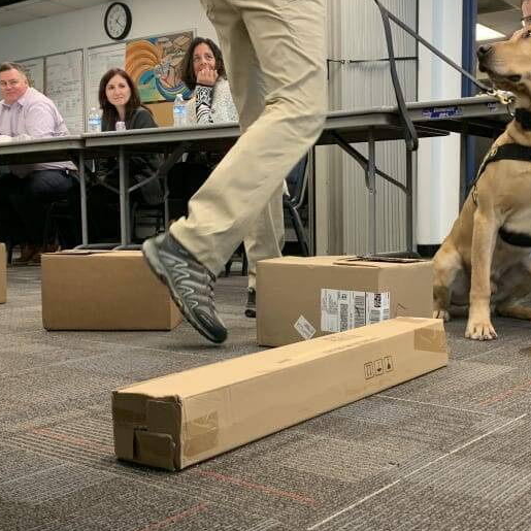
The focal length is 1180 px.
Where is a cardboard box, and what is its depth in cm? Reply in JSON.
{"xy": [267, 390], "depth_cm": 196.8}
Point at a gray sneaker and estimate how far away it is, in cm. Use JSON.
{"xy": [186, 284], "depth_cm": 242.4}
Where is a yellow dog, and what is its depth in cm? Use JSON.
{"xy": [523, 190], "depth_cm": 286.7}
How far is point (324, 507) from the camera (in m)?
1.727
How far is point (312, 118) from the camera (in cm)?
257.4
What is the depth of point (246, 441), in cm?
193.7
